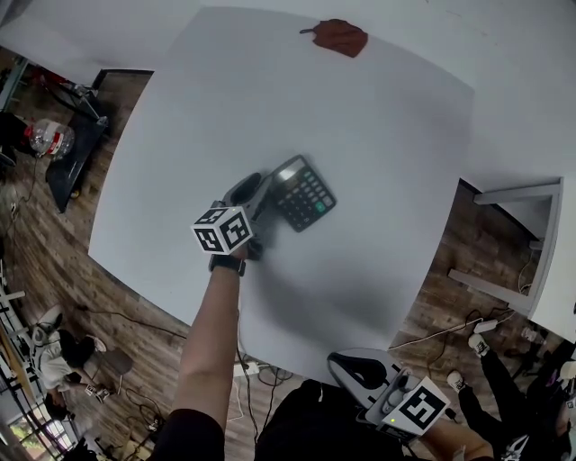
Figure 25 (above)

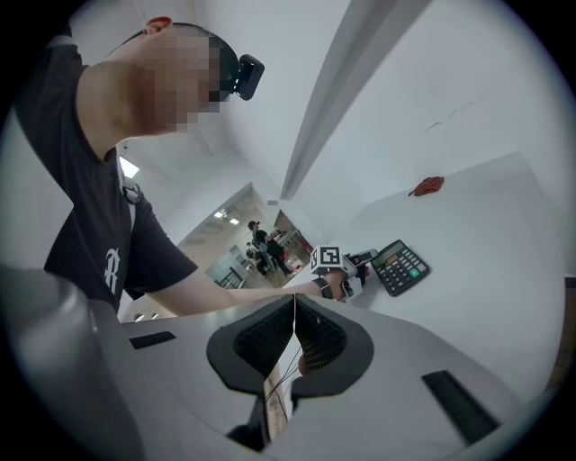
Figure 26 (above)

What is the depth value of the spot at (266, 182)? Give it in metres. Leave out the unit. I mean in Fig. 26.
2.20
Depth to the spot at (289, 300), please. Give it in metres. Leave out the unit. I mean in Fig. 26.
0.10
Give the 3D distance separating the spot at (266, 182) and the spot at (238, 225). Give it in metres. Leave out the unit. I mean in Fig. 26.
2.60
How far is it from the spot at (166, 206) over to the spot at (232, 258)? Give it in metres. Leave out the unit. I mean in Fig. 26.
2.95
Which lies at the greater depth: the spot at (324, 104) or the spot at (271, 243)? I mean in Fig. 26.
spot at (271, 243)
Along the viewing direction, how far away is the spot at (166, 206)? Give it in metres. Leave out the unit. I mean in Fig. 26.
1.93
